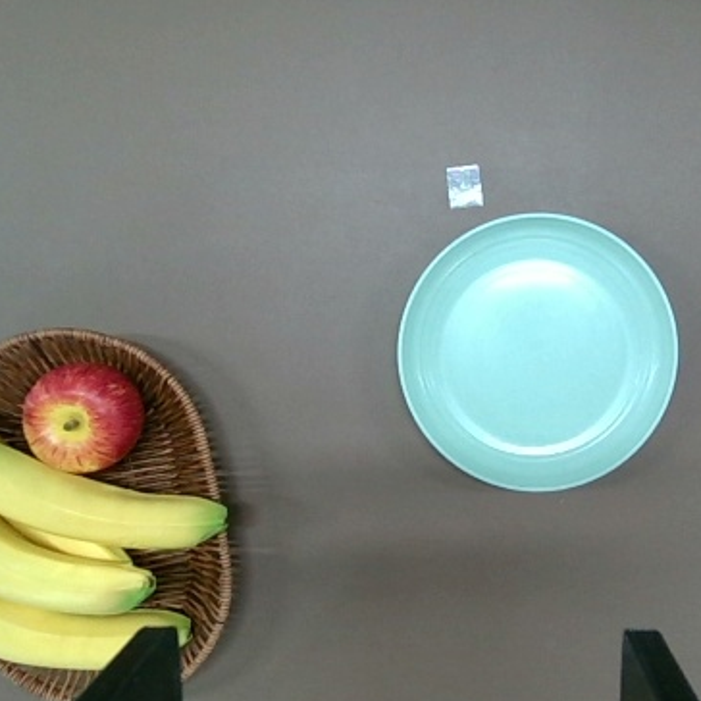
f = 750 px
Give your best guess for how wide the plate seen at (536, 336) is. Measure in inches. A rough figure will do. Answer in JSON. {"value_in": 8}
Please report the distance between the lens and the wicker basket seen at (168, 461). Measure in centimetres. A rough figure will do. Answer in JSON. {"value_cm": 55}
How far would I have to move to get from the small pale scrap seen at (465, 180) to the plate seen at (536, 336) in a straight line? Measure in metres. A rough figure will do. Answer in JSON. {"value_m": 0.12}
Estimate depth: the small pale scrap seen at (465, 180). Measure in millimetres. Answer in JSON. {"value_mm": 542}
